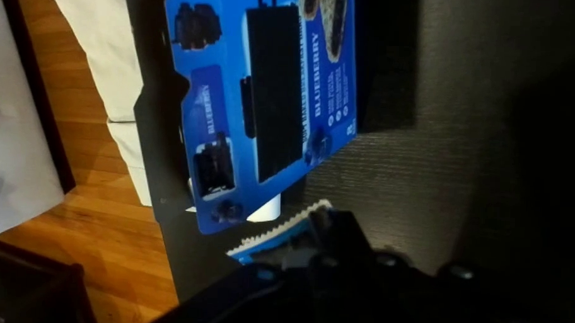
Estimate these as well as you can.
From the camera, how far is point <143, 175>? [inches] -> approx. 17.9in
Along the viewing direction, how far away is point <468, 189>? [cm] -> approx. 34.4cm
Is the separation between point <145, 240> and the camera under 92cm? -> nope
